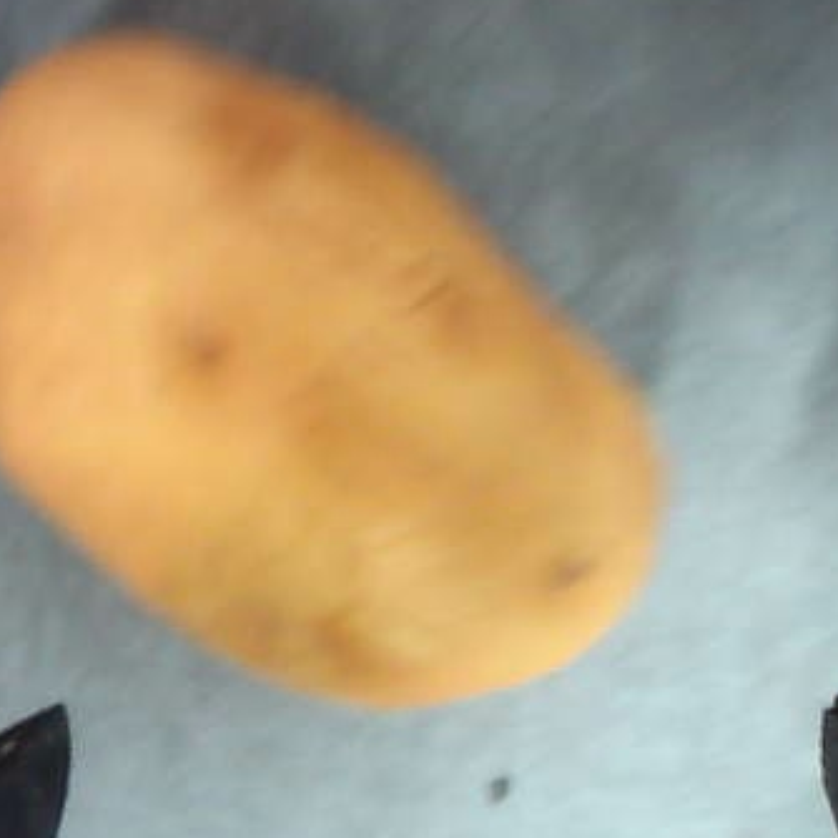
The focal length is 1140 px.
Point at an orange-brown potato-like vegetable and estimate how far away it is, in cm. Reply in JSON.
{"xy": [292, 367], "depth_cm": 12.2}
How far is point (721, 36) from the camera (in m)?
0.16
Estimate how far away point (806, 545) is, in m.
0.19
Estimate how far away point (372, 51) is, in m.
0.16
